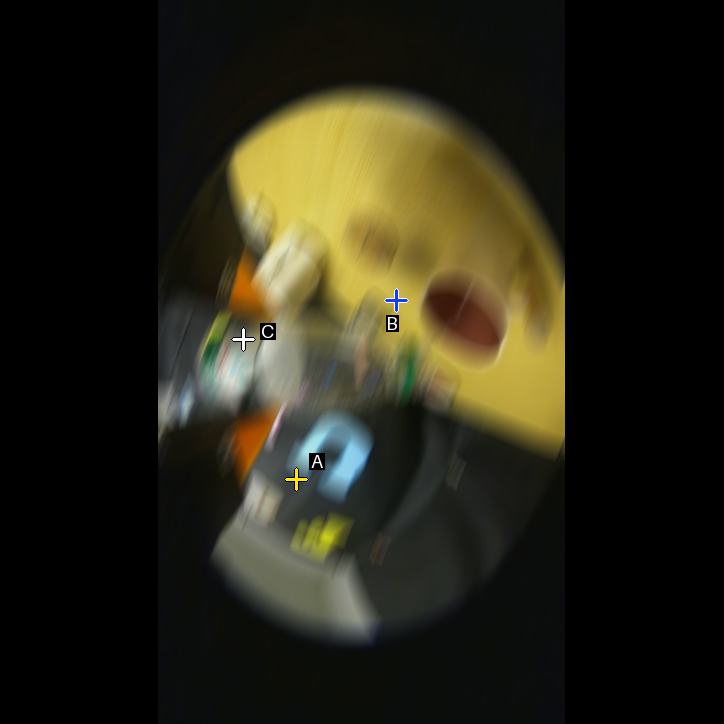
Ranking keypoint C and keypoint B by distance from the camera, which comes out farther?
keypoint B

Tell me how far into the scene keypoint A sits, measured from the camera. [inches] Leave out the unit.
26.9

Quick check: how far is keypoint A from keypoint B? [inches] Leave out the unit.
32.2

